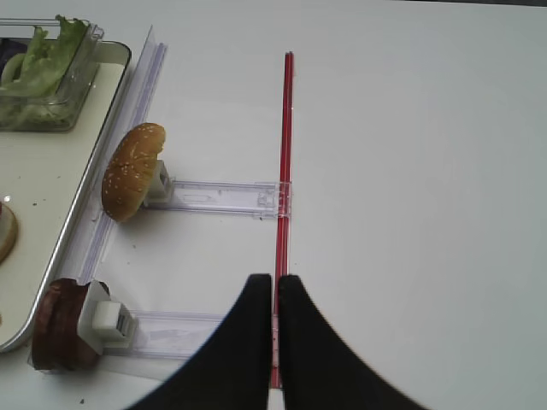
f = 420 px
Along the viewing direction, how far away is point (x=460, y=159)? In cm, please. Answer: 44.0 cm
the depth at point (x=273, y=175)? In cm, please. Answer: 42.3 cm
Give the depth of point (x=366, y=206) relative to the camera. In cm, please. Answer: 40.4 cm
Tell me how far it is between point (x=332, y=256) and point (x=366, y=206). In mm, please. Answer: 66 mm
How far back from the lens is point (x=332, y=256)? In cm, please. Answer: 37.2 cm
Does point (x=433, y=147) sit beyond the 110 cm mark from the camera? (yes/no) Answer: no
